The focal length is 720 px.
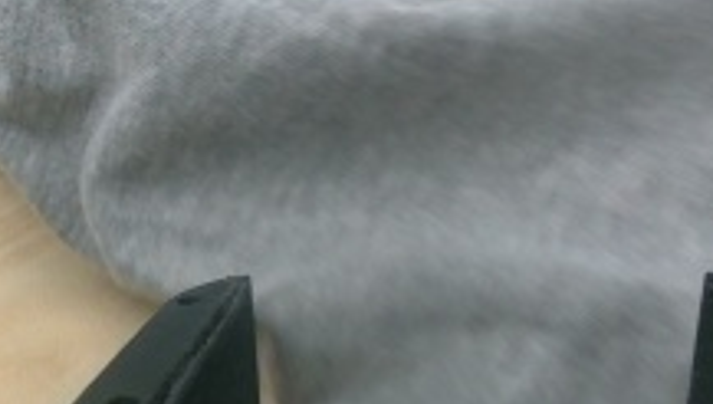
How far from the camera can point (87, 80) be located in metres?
0.13

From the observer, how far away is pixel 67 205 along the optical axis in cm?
12.7

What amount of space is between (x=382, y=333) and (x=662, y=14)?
0.296 feet

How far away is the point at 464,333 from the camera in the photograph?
98mm

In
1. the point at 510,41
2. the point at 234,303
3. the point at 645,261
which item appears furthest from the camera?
the point at 510,41

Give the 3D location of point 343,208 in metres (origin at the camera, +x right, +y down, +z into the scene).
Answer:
(-0.002, 0.001, 0.115)

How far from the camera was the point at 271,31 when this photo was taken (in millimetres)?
121

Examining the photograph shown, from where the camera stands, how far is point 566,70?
0.13 m

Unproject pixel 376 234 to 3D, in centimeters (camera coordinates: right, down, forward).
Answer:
(0.3, 0.5, 10.9)

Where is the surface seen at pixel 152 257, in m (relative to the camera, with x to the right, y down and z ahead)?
(-0.032, 0.009, 0.116)

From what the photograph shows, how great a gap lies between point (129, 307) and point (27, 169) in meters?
0.03

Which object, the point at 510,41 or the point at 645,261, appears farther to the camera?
the point at 510,41

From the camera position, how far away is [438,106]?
0.412 feet

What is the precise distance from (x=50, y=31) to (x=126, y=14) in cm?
1.7

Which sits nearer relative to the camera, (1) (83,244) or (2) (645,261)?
(2) (645,261)

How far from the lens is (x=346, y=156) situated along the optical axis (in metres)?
0.12

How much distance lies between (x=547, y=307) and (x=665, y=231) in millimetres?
29

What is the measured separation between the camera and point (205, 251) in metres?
0.11

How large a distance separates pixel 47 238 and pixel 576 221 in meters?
0.10

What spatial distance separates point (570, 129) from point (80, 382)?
9.9 centimetres

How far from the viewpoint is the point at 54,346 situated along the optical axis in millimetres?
134

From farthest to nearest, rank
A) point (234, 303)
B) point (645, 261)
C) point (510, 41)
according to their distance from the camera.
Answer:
point (510, 41) > point (645, 261) > point (234, 303)

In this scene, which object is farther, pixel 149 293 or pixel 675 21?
pixel 675 21
